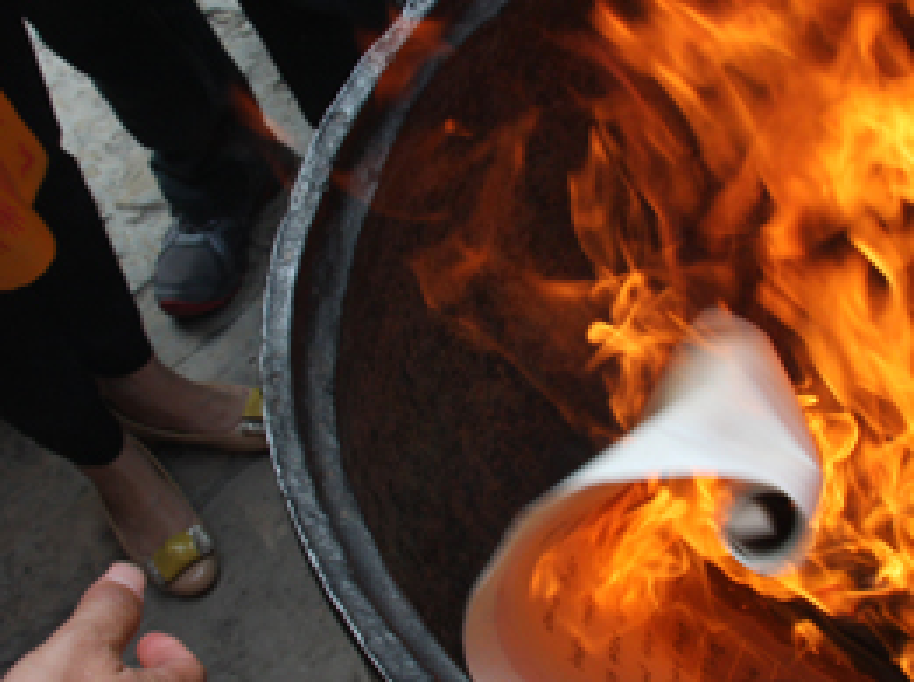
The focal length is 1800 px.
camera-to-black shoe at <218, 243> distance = 190 cm
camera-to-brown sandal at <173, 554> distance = 168 cm
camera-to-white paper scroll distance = 108 cm
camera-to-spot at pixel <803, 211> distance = 123 cm
